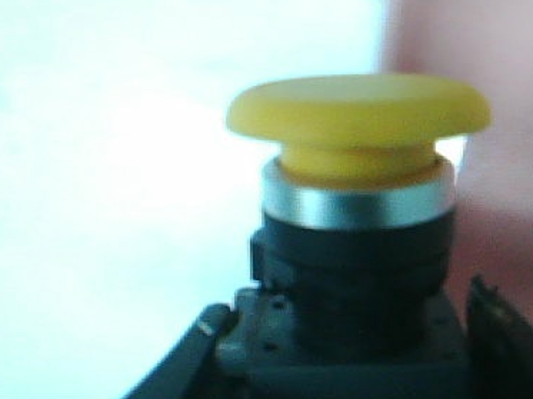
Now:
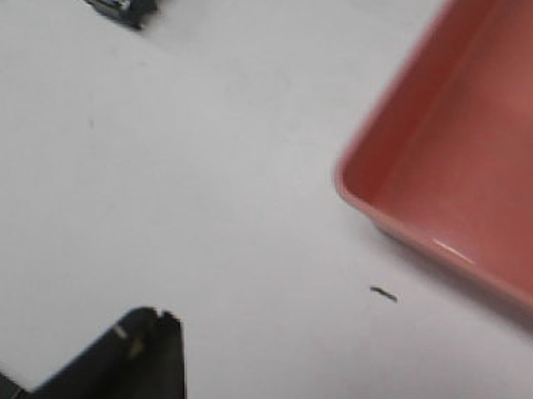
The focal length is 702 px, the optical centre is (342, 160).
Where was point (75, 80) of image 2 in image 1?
out of view
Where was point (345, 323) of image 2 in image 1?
out of view
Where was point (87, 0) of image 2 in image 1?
out of view
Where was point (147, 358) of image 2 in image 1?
on the gripper
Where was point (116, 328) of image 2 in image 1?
on the gripper
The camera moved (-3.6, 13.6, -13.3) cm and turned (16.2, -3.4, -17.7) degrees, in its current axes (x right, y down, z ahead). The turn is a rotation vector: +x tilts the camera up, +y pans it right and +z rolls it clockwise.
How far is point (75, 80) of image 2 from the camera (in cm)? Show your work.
Match in image 1: out of view, so can't triangulate
Depth: about 40.7 cm
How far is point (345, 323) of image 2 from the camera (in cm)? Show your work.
Match in image 1: out of view, so can't triangulate
Depth: about 36.6 cm
